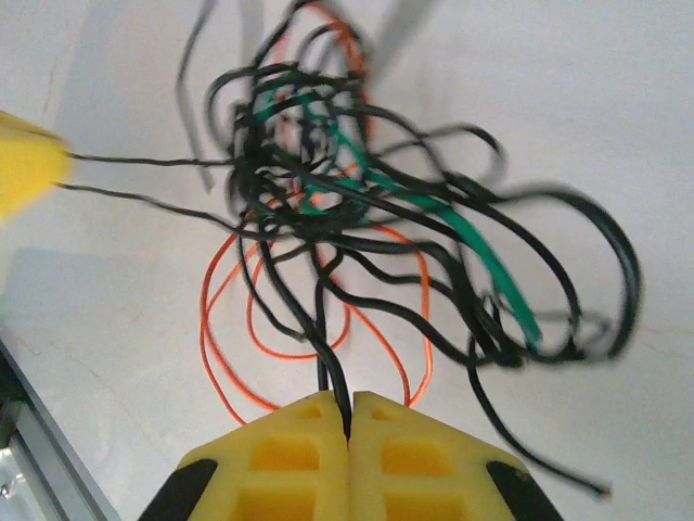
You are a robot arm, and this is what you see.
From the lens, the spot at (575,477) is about 12.6 centimeters away.
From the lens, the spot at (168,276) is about 24.0 centimeters away.
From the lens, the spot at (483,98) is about 15.1 centimeters away.
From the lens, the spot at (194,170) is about 23.6 centimeters away.
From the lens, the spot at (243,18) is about 22.6 centimeters away.
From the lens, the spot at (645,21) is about 12.7 centimeters away.
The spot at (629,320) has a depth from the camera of 12.2 centimeters.
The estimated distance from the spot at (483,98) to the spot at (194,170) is 15.7 centimeters.
